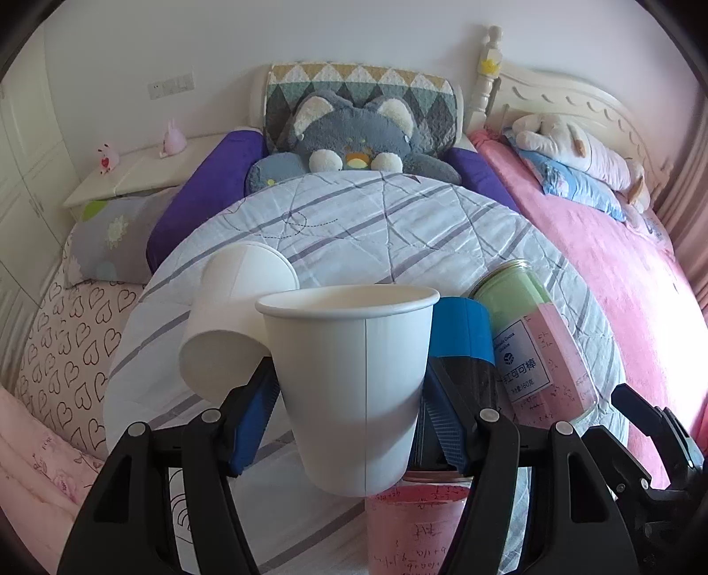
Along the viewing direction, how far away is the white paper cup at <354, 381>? That's 8.1 cm.
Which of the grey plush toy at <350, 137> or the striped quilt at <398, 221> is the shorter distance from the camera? The striped quilt.
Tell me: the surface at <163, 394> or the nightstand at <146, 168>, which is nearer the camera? The surface at <163, 394> is in front.
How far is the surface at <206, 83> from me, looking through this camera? 76.9 cm, roughly.
